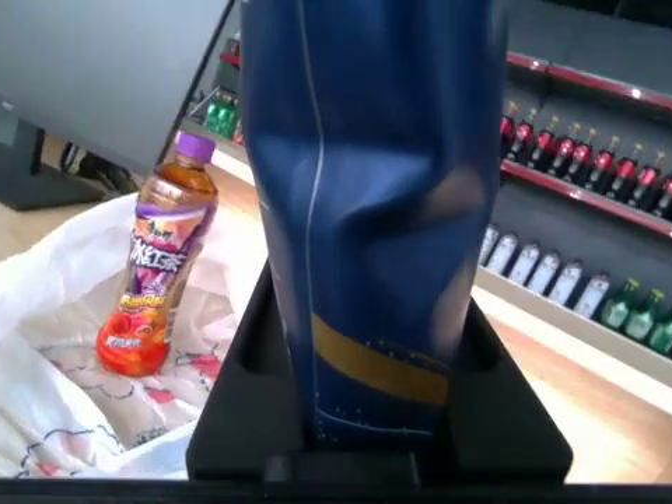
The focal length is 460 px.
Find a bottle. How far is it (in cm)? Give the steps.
Location: (175, 207)
Opposite edges: (120, 374), (199, 136)
Span in the image = sqrt((199 - 120)^2 + (374 - 136)^2) = 251 px
Real span ≈ 21.6 cm
Distance from the camera = focal length * real span / span in the image = 460 * 21.6 / 251 = 39.6 cm
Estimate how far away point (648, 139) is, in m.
1.381
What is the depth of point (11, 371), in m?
0.347
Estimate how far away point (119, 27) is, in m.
0.653
